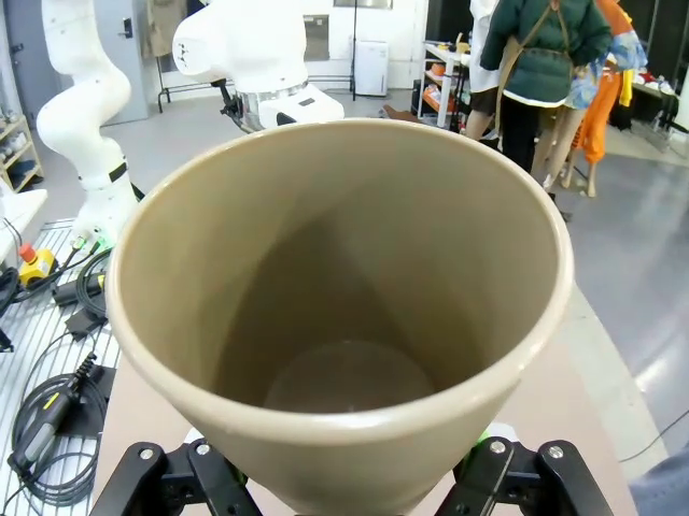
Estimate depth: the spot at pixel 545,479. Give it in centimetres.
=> 8.2
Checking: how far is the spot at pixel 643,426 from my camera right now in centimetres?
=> 118.6
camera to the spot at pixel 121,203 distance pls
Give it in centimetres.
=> 75.5
